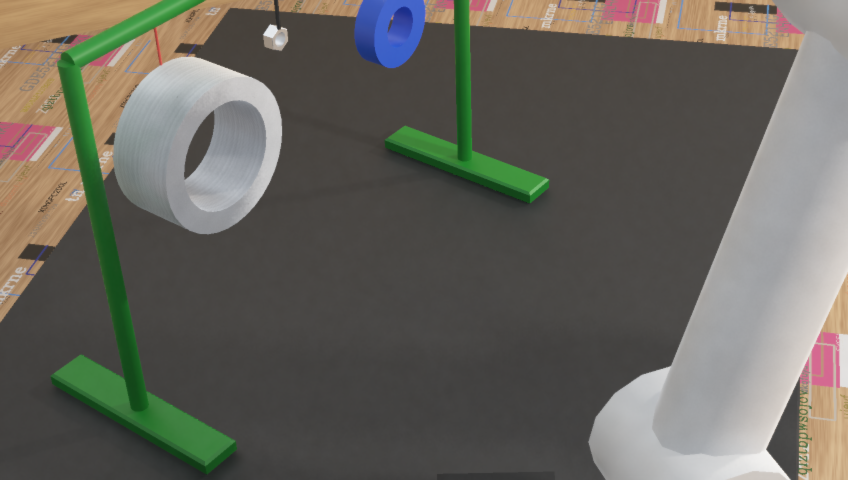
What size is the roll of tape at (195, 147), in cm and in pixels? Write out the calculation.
Actual span ≈ 10.3 cm
Edges: (166, 218), (228, 69)
Span in the image = √((228 − 166)² + (218 − 69)²) = 161 px
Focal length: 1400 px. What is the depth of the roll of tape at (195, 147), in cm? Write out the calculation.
Depth = focal length × actual span ÷ span in the image = 1400 × 10.3 ÷ 161 = 89.6 cm
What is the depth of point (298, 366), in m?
1.05
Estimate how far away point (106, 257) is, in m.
0.92
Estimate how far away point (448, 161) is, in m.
1.25
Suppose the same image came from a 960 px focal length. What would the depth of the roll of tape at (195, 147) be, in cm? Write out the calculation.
Depth = focal length × actual span ÷ span in the image = 960 × 10.3 ÷ 161 = 61.4 cm
